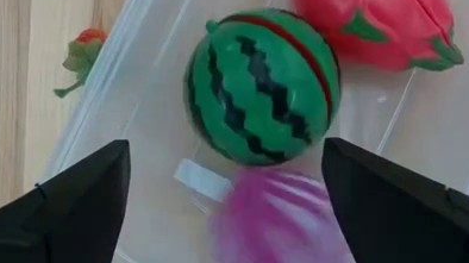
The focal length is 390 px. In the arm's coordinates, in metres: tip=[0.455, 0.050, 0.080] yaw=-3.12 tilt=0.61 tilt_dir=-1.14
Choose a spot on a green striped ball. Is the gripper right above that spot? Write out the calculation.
Green striped ball: at (262, 87)
Where the gripper would land: (242, 156)
Error right in the image ~ 0.009 m
Error up in the image ~ 0.023 m
Image right, in the arm's axes = (cos(yaw), sin(yaw)) = (cos(-3.12), sin(-3.12)) = (-1.000, -0.022)
Image up, in the arm's axes = (-sin(yaw), cos(yaw)) = (0.022, -1.000)
Move = error right * image right + error up * image up = 0.009 * (-1.000, -0.022) + 0.023 * (0.022, -1.000) = (-0.008, -0.023) m
New position = tip + move = (0.455, 0.050) + (-0.008, -0.023) = (0.447, 0.027) m
Length of the move = sqrt((-0.008)**2 + (-0.023)**2) = 0.024 m
Lined up (within 0.02 m)? 0.024 >= 0.02, so no
